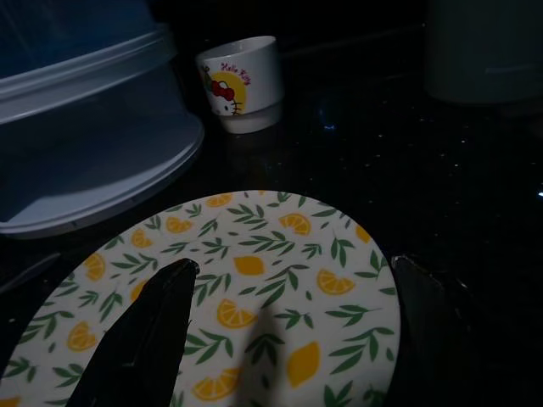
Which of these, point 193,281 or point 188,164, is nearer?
point 193,281

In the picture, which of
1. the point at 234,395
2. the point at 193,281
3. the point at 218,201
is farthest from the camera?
the point at 218,201

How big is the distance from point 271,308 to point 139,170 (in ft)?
0.662

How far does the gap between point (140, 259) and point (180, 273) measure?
148 millimetres

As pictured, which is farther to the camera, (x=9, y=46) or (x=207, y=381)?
(x=9, y=46)

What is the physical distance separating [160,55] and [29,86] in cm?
10.3

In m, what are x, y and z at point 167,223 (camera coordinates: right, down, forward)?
(-0.078, 0.016, 0.256)

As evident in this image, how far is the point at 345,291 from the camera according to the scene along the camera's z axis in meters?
0.173

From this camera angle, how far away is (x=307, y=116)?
0.376 metres

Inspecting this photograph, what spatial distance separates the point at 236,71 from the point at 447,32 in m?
0.195

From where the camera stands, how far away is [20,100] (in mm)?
228

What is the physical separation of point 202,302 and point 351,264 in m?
0.085

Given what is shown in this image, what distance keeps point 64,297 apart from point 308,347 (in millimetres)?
158

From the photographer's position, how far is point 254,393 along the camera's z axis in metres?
0.142

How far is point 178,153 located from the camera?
0.324 meters

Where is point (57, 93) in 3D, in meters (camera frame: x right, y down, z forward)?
(-0.149, -0.076, 0.234)

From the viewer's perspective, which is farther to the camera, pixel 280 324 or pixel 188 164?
pixel 188 164

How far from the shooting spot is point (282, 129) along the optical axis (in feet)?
1.189

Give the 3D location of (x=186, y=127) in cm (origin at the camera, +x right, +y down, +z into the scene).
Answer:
(-9.4, -8.2, 37.1)

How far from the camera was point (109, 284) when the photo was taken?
21.8 centimetres

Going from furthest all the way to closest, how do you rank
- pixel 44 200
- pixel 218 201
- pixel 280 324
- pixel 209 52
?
pixel 209 52, pixel 44 200, pixel 218 201, pixel 280 324

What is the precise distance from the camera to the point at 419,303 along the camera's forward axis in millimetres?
92

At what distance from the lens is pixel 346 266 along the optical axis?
0.607ft
